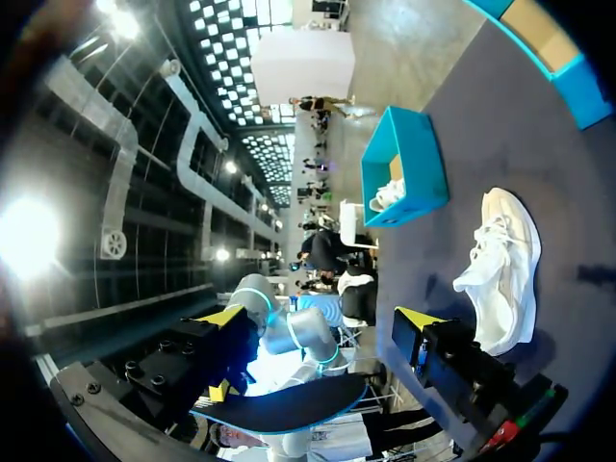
> How much more distant from the viewpoint is point column 305, row 200 than point column 221, row 81?
3.11 m.
> How far does the camera sit from point column 365, row 355?
3.29 m.
> farther from camera: point column 410, row 243 or point column 366, row 204?
Point column 366, row 204.
> Along the viewing direction, how far away is point column 227, row 211?
7.13 m.
